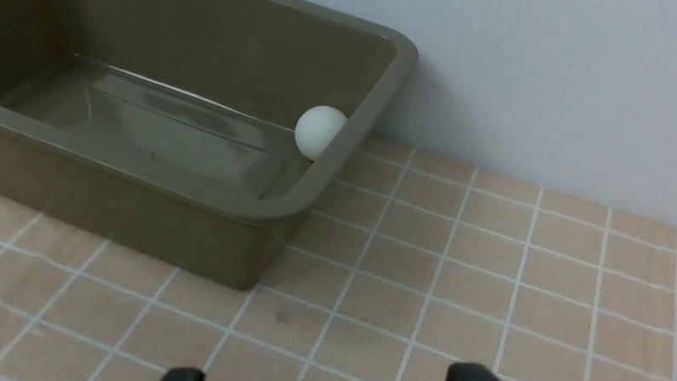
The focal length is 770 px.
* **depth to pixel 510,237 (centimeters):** 52.9
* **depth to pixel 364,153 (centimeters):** 58.0
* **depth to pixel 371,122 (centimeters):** 44.4
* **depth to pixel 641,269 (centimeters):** 52.5
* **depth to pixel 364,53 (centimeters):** 54.0
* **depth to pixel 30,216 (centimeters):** 47.4
